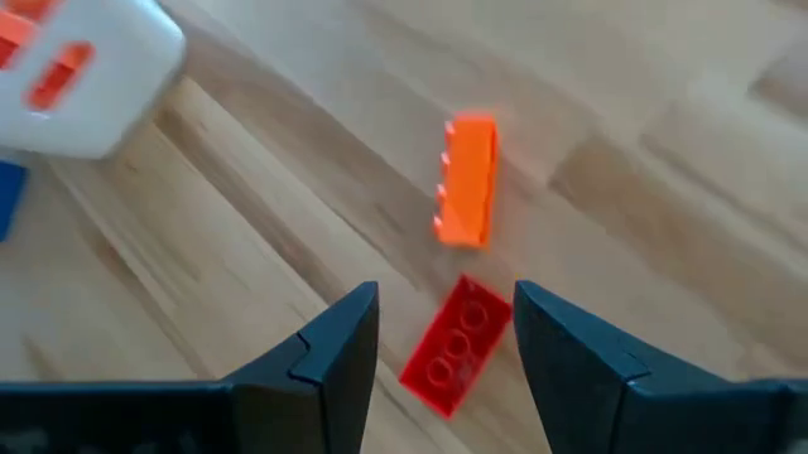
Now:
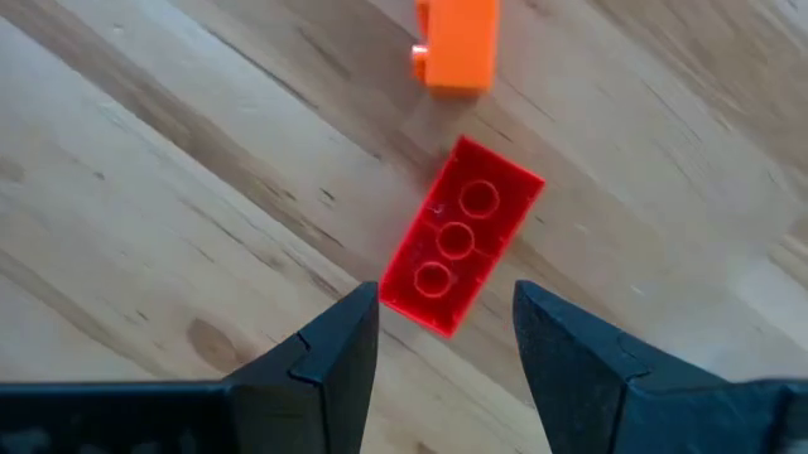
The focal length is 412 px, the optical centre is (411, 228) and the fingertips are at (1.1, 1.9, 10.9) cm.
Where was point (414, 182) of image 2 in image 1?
[437, 303]
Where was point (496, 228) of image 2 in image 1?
[485, 339]
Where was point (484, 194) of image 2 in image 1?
[477, 315]
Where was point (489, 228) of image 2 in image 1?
[479, 339]
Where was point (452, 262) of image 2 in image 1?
[454, 361]
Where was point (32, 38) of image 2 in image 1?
[220, 193]
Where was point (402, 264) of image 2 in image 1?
[418, 359]
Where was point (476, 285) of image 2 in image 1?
[470, 380]
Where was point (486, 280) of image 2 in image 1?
[477, 376]
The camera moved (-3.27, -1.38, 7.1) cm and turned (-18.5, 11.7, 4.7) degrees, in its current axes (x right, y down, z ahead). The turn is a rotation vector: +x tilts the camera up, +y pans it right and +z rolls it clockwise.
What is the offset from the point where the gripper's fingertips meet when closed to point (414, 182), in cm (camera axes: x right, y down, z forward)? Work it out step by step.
In image 1: (437, 303)
Lens distortion: small
Without the rotation = (437, 303) rotated by (18.5, -11.7, -4.7) degrees = (352, 170)
Disparity in x = 352 − 414 = -62 px
Pixels from centre = 352 − 411 = -59 px
Depth = (focal length × move right − pixels from centre × move ahead) ÷ disparity = (412 × (-3.27) − (-59) × 7.1) ÷ (-62) = (-1347.24 − (-418.9)) ÷ (-62) = -928.34 ÷ (-62) = 15.0 cm
Right of the camera = (x − centre x) × depth ÷ focal length = (414 − 411) × 15.0 ÷ 412 = 0.1 cm
Down from the camera = (y − centre y) × depth ÷ focal length = (182 − 228) × 15.0 ÷ 412 = -1.7 cm
From the fingertips = (right, down, depth) − fingertips = (0.1, -1.7, 15.0) − (1.1, 1.9, 10.9) = (-1.0, -3.6, 4.1) cm
Would closing now pinch that exact spot? no
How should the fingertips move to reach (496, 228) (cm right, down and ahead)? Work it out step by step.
In image 1: (485, 339)
Lens distortion: small
Without the rotation = (485, 339) rotated by (18.5, -11.7, -4.7) degrees = (402, 200)
Disparity in x = 402 − 496 = -94 px
Pixels from centre = 402 − 411 = -9 px
Depth = (focal length × move right − pixels from centre × move ahead) ÷ disparity = (412 × (-3.27) − (-9) × 7.1) ÷ (-94) = (-1347.24 − (-63.9)) ÷ (-94) = -1283.34 ÷ (-94) = 13.7 cm
Right of the camera = (x − centre x) × depth ÷ focal length = (496 − 411) × 13.7 ÷ 412 = 2.8 cm
Down from the camera = (y − centre y) × depth ÷ focal length = (228 − 228) × 13.7 ÷ 412 = 0.0 cm
From the fingertips = (right, down, depth) − fingertips = (2.8, 0.0, 13.7) − (1.1, 1.9, 10.9) = (1.7, -1.9, 2.8) cm
Would closing now pinch that exact spot? no
